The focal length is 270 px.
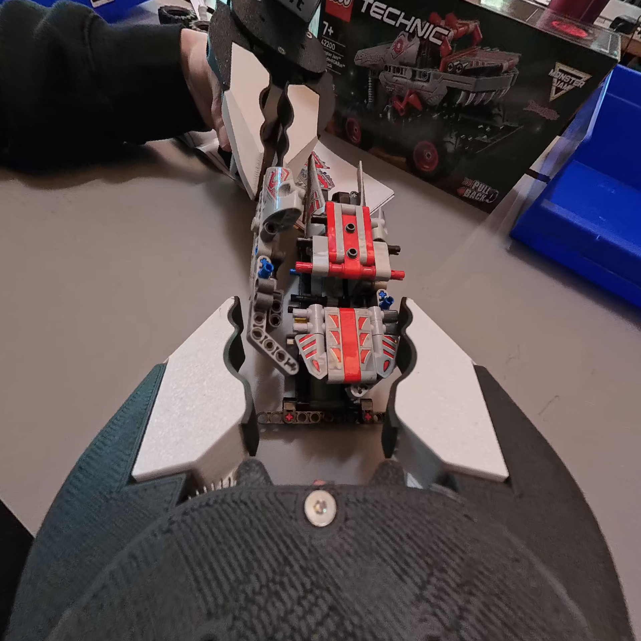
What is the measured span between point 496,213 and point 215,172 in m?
0.329

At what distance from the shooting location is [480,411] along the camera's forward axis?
0.238 feet

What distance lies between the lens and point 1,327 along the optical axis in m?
0.178

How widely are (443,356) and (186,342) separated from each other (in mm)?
90

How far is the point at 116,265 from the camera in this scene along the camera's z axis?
8.39 inches

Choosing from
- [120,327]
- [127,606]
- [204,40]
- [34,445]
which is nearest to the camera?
[127,606]

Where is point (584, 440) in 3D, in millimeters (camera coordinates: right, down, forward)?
(198, 90, 202)

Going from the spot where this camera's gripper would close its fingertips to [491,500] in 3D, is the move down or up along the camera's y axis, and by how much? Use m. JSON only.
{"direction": "down", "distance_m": 0.051}

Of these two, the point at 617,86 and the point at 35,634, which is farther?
the point at 617,86

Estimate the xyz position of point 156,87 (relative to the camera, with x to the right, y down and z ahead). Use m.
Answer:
(-0.139, -0.198, 0.228)

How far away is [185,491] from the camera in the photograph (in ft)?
0.186

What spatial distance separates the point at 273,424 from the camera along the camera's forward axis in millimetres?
171

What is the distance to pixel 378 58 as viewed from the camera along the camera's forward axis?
275 millimetres

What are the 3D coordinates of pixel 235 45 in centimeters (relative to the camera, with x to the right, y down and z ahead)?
(-5.4, -17.5, 17.2)

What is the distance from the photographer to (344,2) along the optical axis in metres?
0.259

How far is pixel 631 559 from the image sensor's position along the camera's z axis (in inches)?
6.62

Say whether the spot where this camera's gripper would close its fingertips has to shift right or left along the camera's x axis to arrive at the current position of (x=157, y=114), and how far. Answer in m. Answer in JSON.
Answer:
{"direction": "left", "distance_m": 0.148}

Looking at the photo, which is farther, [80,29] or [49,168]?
[49,168]

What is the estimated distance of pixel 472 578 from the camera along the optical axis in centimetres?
4.2

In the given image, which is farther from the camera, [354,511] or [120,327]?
[120,327]

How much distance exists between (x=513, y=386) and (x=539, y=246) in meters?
0.174

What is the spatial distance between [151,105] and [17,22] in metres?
0.087

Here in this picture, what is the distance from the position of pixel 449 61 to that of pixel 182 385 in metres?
0.349

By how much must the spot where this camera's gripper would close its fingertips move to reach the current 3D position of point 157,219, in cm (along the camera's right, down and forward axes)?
(-14.7, -7.7, 9.0)

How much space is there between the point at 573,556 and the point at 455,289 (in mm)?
236

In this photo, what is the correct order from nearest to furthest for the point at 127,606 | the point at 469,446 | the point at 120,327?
the point at 127,606 → the point at 469,446 → the point at 120,327

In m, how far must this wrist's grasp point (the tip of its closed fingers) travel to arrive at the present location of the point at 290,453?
0.101
